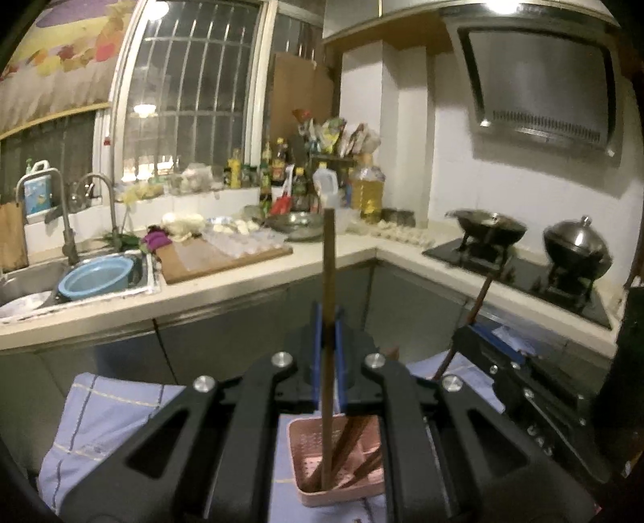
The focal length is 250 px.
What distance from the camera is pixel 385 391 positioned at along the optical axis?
0.07 metres

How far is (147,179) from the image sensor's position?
883 millimetres

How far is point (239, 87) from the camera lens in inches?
42.23

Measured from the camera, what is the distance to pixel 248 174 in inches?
42.35

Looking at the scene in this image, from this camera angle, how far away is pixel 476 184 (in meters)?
1.02

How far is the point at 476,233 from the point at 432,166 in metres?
0.57

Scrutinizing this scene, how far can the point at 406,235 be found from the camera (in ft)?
3.19

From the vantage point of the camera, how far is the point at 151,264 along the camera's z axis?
581 millimetres

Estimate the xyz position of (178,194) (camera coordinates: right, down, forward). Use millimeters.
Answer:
(-603, -243, 867)

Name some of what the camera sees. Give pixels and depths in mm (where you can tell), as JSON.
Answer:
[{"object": "blue cloth", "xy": [105, 419]}, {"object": "pink basket", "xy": [296, 451]}, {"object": "stove", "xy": [519, 274], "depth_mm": 668}, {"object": "brown chopstick", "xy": [328, 306]}, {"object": "sink", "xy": [24, 278]}, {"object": "blue bowl", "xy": [95, 278]}]

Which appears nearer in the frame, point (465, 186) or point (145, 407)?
point (145, 407)

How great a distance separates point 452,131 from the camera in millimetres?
1036

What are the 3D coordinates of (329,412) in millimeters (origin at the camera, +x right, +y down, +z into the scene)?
(1, 79, 106)

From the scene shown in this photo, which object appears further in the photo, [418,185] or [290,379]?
[418,185]

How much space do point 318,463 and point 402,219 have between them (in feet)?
3.45

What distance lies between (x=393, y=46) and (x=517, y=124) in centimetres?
78.6

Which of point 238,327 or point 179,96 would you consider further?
point 179,96

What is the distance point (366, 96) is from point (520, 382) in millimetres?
1355
